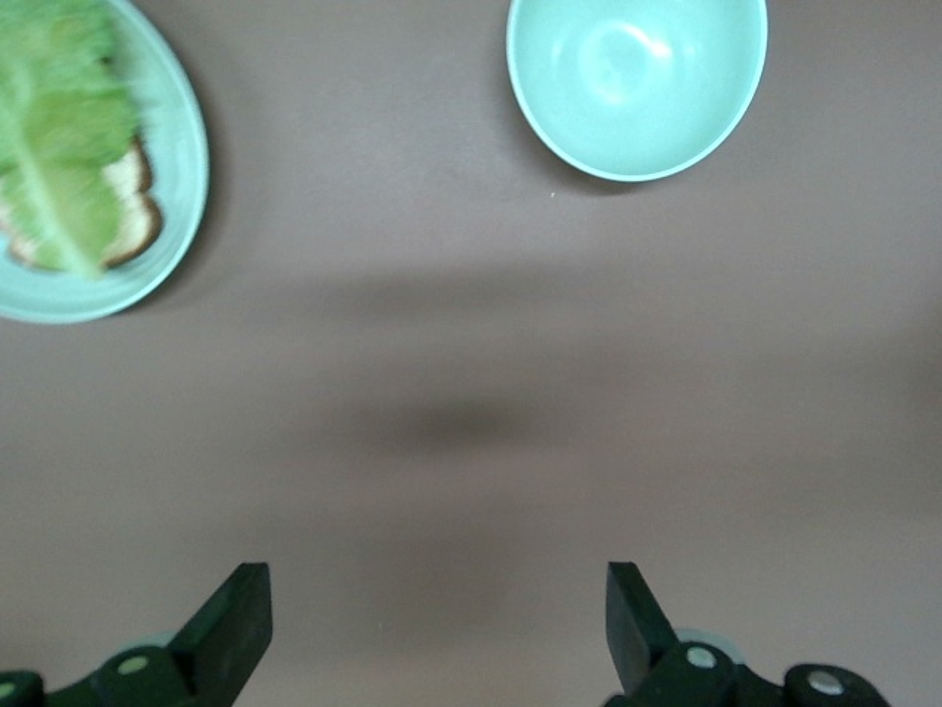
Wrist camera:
Tell me which way, left or right, the TCP should go for the blue plate located at (x=633, y=87).
A: left B: right
Answer:
B: right
Which vertical adjustment, up or down in the camera picture, aims the jaws straight at the blue plate located at (x=633, y=87)?
A: down B: up
Answer:
B: up
